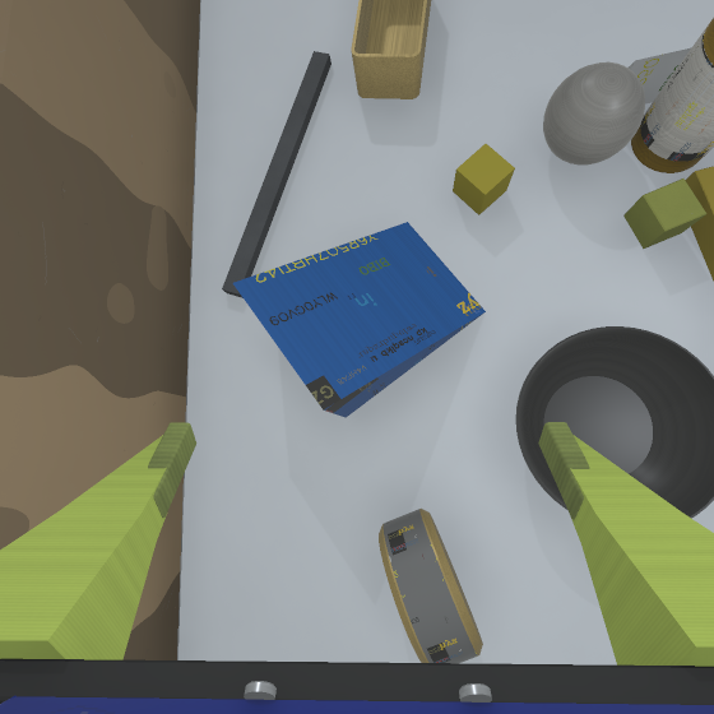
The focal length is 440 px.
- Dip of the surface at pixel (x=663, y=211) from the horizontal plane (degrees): 1 deg
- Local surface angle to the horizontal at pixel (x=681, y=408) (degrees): 47 deg
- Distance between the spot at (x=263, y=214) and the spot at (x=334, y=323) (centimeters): 14.4 cm
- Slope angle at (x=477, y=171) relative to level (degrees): 0 deg
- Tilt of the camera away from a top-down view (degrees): 13 deg
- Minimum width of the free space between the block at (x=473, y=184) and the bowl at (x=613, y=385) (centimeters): 12.2 cm
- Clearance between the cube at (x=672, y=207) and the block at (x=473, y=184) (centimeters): 9.1 cm
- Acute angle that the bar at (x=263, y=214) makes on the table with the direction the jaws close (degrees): 72 deg
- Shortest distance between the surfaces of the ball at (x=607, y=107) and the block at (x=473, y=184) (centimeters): 3.4 cm
